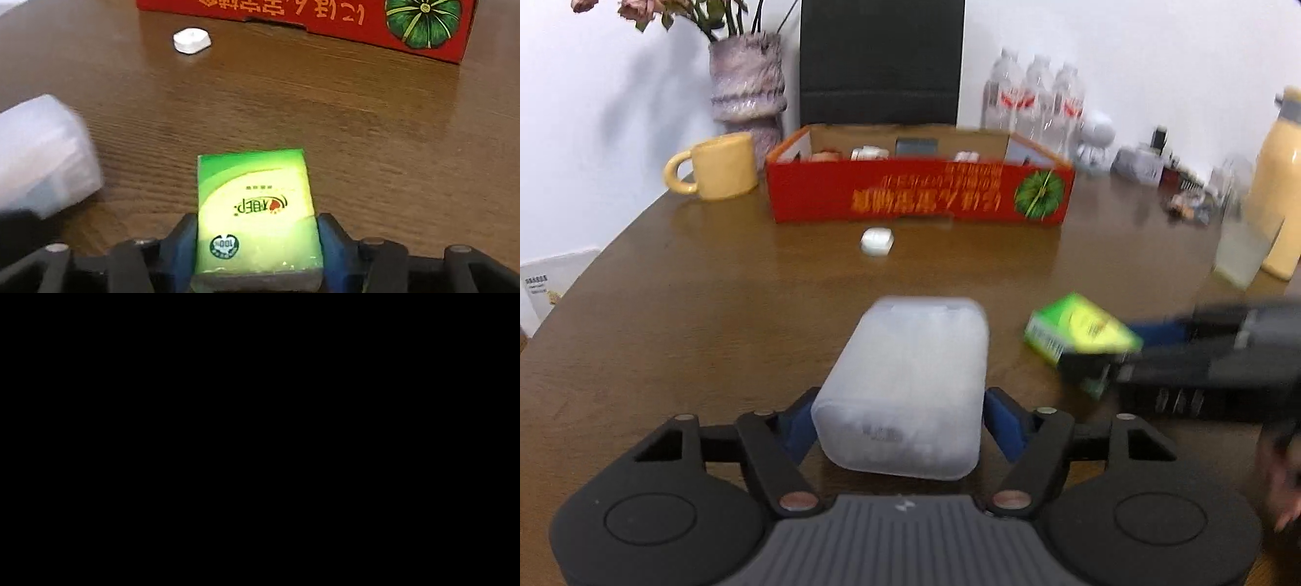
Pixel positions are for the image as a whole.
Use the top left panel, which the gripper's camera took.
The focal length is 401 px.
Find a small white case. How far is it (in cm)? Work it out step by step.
Position in the image: (193, 39)
Edges: (174, 48), (208, 33)
Apparent span = sqrt((208 - 174)^2 + (48 - 33)^2) = 37 px
Real span ≈ 3.0 cm
Distance from the camera = focal length * real span / apparent span = 401 * 3.0 / 37 = 32.5 cm
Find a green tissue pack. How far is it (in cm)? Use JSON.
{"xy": [256, 213], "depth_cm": 13.5}
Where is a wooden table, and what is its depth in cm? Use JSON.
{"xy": [474, 149], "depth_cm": 21.0}
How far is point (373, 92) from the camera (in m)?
0.259
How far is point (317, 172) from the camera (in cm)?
20.1
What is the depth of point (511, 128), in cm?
22.4
